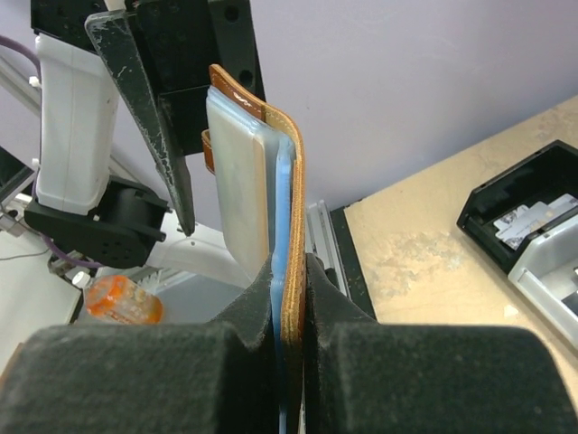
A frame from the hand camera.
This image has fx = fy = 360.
Operator: What distance separates point (215, 357) from the camera, in m?
Robot: Approximately 0.034 m
Operator: Please estimate how far point (407, 47) lies from point (60, 114). I need it in m.
Robot: Approximately 0.538 m
Operator: In the actual world, point (245, 114) is how far from point (520, 418), in m?
Robot: Approximately 0.143 m
Operator: Is point (60, 114) less than 0.6 m away from where the picture was taken?
Robot: Yes
Operator: Am I right that point (387, 150) is closer to the camera than point (520, 418), or not?
Robot: No
Operator: Has point (407, 47) got more than 0.2 m of space between it and the camera?
Robot: Yes
Operator: How far off is point (245, 114) from whoever took this picture, in m?
Robot: Approximately 0.151 m
Operator: Distance between point (215, 357) and point (387, 150) please
I need it in m.
Robot: Approximately 0.739 m
